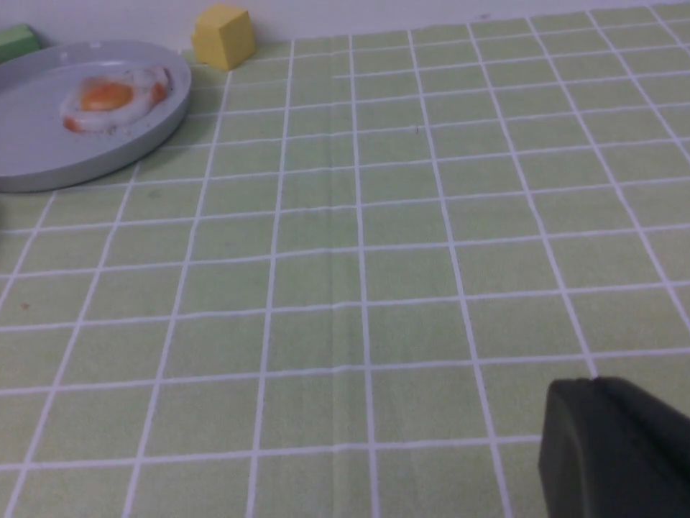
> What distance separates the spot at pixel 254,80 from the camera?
Roughly 50.2 cm from the viewpoint.
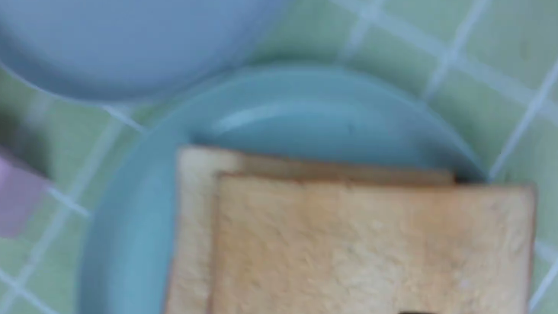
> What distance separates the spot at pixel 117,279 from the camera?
Roughly 30.7 cm from the viewpoint.
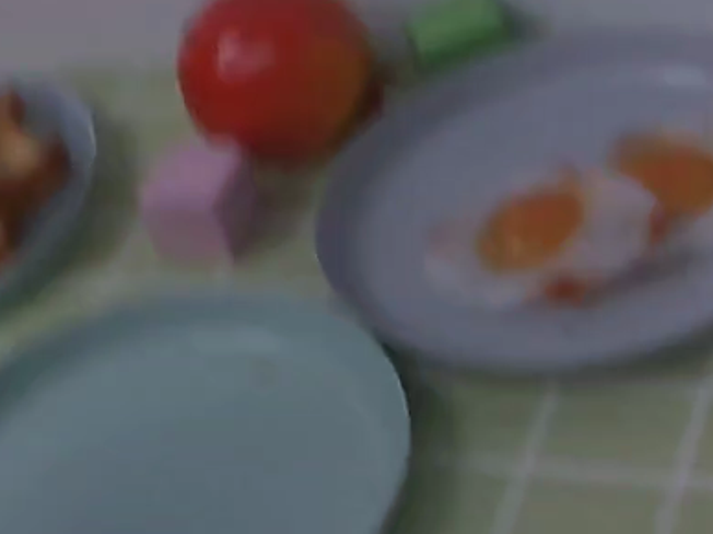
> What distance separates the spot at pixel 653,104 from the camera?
Roughly 64.3 cm from the viewpoint.
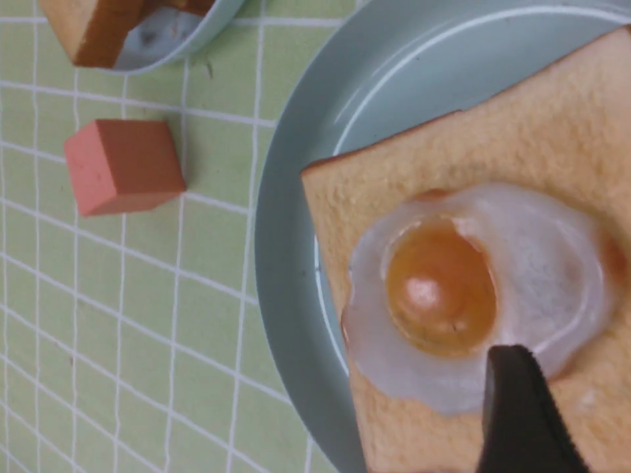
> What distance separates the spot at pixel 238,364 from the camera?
Roughly 28.6 cm from the viewpoint.
